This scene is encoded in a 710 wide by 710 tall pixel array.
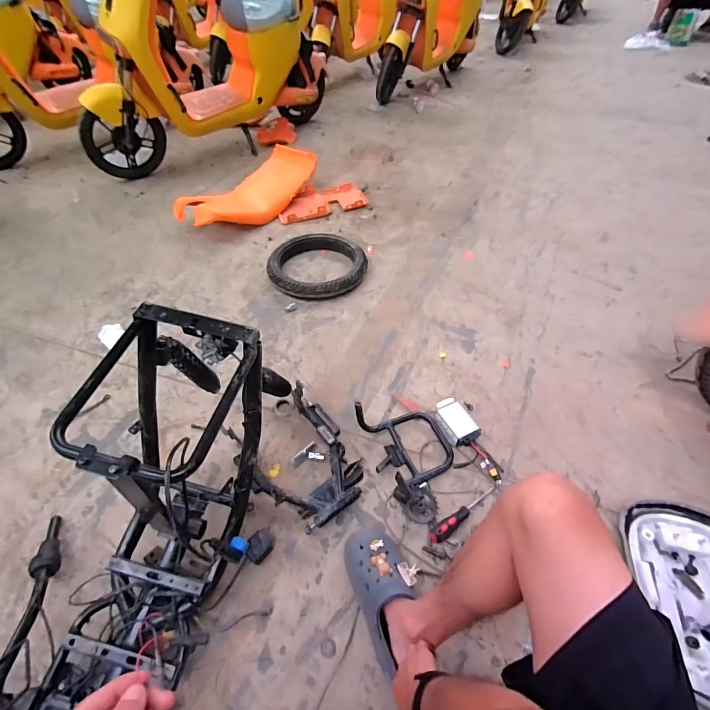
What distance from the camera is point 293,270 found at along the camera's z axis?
1468mm

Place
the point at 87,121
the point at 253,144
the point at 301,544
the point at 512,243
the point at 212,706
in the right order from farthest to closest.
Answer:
the point at 253,144 > the point at 87,121 > the point at 512,243 > the point at 301,544 > the point at 212,706

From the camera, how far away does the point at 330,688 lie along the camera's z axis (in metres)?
0.68

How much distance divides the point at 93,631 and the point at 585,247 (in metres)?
1.94

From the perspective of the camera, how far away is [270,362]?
1.19 metres

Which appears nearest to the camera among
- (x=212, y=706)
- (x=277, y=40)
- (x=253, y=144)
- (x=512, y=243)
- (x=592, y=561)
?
(x=592, y=561)

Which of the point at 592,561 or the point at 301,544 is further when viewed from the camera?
the point at 301,544

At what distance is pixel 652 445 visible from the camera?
989 mm

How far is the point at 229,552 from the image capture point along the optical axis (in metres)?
0.67

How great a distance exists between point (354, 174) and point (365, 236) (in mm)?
590

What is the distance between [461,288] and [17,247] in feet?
5.93

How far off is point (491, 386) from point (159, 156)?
2.08m

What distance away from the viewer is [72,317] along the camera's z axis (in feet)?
4.25

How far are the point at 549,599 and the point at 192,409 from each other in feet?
3.10

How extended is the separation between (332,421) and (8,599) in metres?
0.73

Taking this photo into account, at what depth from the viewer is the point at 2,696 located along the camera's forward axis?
61.5cm

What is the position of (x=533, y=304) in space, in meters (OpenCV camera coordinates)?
(0.613, -0.172, 1.322)

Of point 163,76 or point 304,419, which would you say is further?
point 163,76

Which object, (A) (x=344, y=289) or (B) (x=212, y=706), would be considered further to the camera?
(A) (x=344, y=289)

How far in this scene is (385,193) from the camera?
187.6 centimetres

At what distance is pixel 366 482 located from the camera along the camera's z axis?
0.92 meters

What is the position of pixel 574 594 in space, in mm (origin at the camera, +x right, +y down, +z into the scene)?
(239, 262, 421)

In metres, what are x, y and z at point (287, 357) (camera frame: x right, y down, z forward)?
(-0.210, 0.007, 1.199)
